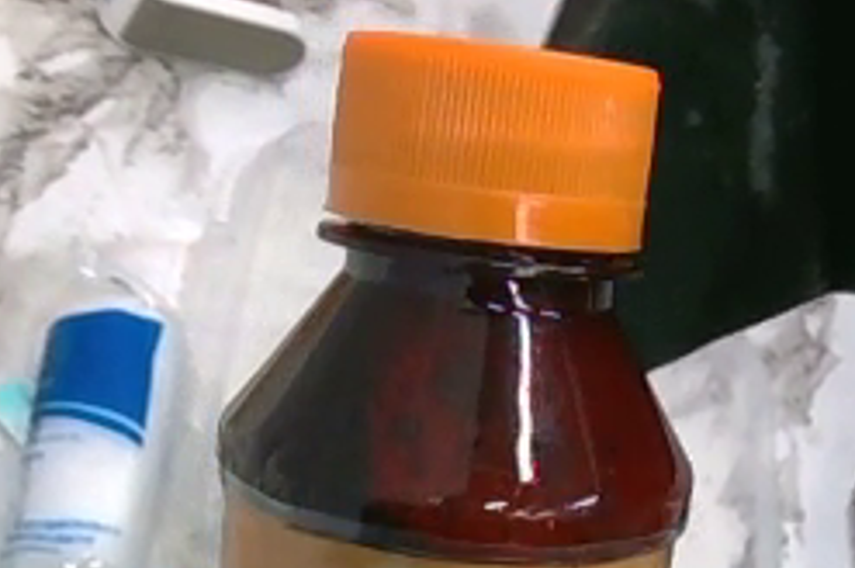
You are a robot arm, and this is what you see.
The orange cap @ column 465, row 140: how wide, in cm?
1.5 cm
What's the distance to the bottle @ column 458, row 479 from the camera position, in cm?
10.9 cm
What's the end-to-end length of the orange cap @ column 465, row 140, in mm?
26 mm
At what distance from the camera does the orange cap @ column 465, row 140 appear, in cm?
10.8 cm
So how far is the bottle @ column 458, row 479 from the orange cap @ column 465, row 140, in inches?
1.1 in
